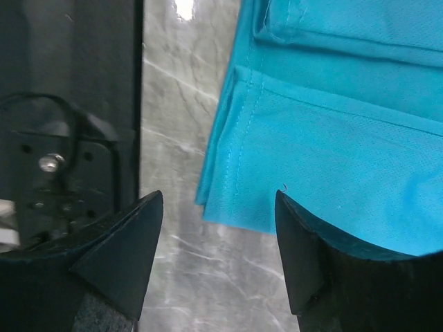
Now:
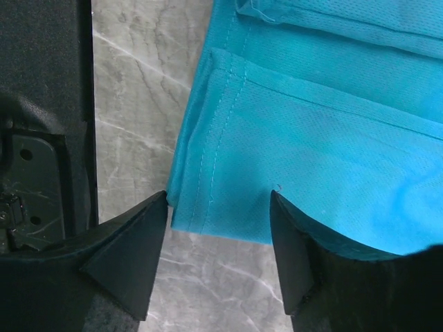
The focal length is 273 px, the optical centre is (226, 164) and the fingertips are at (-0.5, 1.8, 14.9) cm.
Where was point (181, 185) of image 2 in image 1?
[211, 180]
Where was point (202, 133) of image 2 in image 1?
[228, 135]
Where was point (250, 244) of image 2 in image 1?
[273, 240]
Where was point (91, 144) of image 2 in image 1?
[137, 149]
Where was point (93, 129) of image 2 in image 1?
[139, 136]
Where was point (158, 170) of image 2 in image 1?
[192, 170]
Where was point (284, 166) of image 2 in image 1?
[300, 164]
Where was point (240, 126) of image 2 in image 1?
[260, 128]
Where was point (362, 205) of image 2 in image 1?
[375, 200]
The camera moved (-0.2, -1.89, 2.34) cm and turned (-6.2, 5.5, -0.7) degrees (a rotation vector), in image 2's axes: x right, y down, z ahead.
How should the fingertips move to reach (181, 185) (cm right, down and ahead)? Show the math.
Same point in image 1: (211, 180)
Lens distortion: small
Without the rotation = (211, 180) rotated by (6.2, -5.5, 0.7) degrees = (184, 150)
Disparity in y = 150 - 185 = -35 px
Pixels from centre = 150 - 164 = -14 px
Depth = (focal length * move down - pixels from centre * move ahead) / disparity = (273 * (-1.89) - (-14) * 2.34) / (-35) = (-515.97 - (-32.76)) / (-35) = -483.21 / (-35) = 13.8 cm
Right of the camera = (x - centre x) * depth / focal length = (181 - 226) * 13.8 / 273 = -2.3 cm
Down from the camera = (y - centre y) * depth / focal length = (185 - 164) * 13.8 / 273 = 1.1 cm
From the fingertips = (right, down, depth) - fingertips = (-2.3, 1.1, 13.8) - (-0.5, 1.8, 14.9) = (-1.8, -0.7, -1.1) cm
If I closed now, would that point be between the fingertips? maybe
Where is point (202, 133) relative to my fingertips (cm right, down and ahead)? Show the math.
Same point in image 1: (228, 135)
Lens distortion: small
Without the rotation = (228, 135) rotated by (6.2, -5.5, 0.7) degrees = (202, 104)
Disparity in y = 104 - 133 = -29 px
Pixels from centre = 104 - 164 = -60 px
Depth = (focal length * move down - pixels from centre * move ahead) / disparity = (273 * (-1.89) - (-60) * 2.34) / (-29) = (-515.97 - (-140.4)) / (-29) = -375.57 / (-29) = 13.0 cm
Right of the camera = (x - centre x) * depth / focal length = (202 - 226) * 13.0 / 273 = -1.1 cm
Down from the camera = (y - centre y) * depth / focal length = (133 - 164) * 13.0 / 273 = -1.5 cm
From the fingertips = (right, down, depth) - fingertips = (-1.1, -1.5, 13.0) - (-0.5, 1.8, 14.9) = (-0.6, -3.3, -1.9) cm
If I closed now, would that point be between the fingertips? no
